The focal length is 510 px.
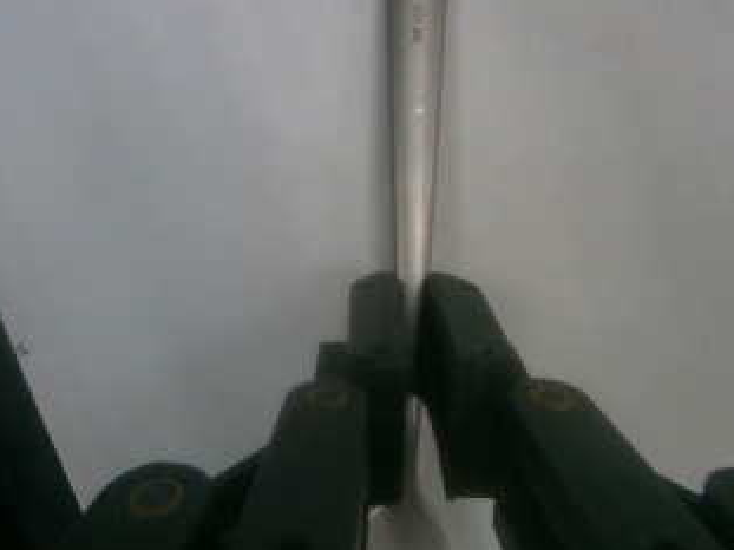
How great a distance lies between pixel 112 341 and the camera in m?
0.118

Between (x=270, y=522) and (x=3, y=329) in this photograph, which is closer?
(x=270, y=522)

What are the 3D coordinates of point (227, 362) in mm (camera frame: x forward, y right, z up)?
(118, -32, -20)

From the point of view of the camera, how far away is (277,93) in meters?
0.113

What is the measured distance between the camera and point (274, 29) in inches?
4.42

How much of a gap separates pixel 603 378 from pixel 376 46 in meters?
0.092

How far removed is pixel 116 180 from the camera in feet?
0.377

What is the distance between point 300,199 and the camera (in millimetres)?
115

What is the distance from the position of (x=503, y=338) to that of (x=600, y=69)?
0.239 feet

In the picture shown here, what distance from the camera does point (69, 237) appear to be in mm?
116

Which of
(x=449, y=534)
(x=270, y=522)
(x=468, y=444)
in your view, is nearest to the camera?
(x=270, y=522)

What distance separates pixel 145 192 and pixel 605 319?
10.9 centimetres

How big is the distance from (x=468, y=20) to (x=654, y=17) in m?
0.041

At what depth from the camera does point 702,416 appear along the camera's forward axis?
0.120 meters

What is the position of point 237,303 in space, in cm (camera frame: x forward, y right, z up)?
(11.7, -3.0, -0.6)

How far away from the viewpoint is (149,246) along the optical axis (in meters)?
0.116

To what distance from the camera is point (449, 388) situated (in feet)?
0.252

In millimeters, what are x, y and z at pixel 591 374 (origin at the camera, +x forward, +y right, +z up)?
(119, 52, -23)

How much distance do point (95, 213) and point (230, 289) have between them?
35mm

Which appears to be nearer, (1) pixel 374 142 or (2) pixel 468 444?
(2) pixel 468 444

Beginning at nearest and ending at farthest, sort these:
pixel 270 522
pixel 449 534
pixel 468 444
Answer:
1. pixel 270 522
2. pixel 468 444
3. pixel 449 534

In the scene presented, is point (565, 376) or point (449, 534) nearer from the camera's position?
point (449, 534)
